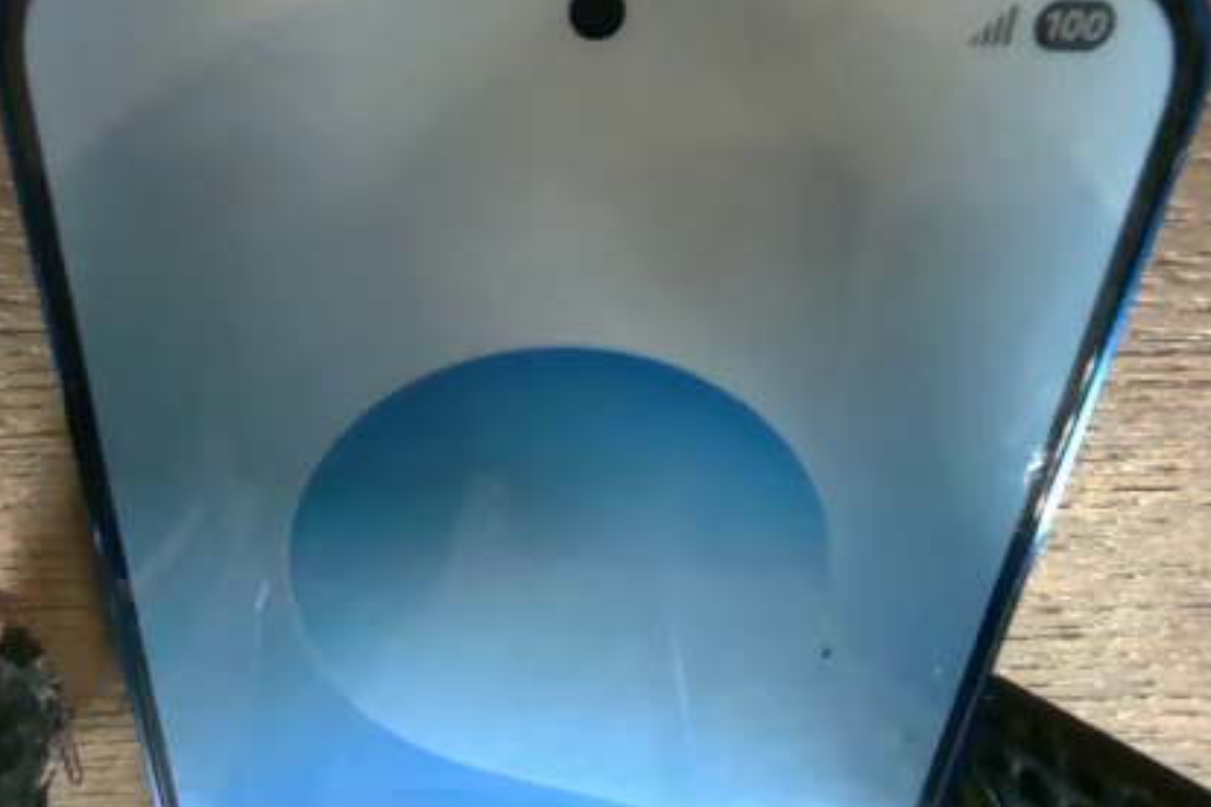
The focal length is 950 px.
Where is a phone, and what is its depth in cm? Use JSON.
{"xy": [589, 232], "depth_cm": 6.3}
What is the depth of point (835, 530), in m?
0.075
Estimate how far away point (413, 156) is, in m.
0.061
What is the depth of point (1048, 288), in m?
0.065
